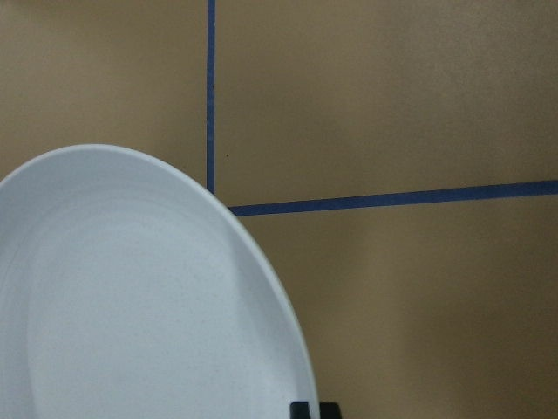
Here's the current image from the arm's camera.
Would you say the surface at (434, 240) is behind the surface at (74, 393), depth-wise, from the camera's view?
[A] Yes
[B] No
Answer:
A
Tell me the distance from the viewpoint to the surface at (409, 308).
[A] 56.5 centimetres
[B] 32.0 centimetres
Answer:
B
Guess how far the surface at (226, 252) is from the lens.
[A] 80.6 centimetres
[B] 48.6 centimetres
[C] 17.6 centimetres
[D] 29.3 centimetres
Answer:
C
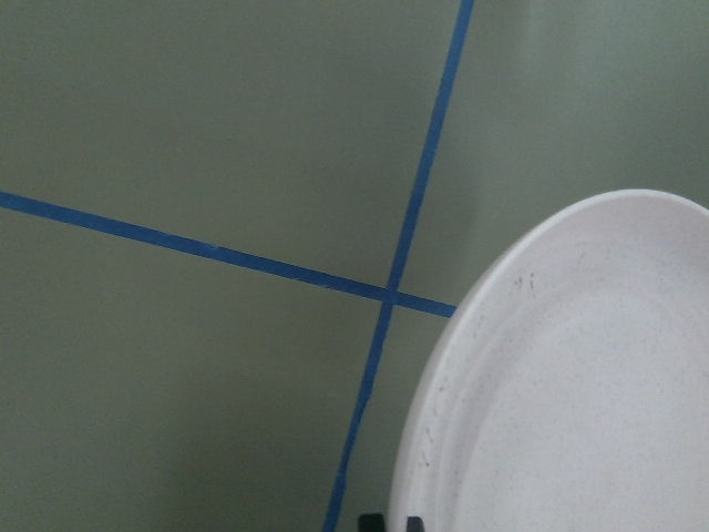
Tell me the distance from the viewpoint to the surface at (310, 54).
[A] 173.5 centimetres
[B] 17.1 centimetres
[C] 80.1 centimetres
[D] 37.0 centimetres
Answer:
D
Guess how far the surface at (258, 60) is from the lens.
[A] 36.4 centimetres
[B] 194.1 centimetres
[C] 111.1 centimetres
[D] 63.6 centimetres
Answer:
A
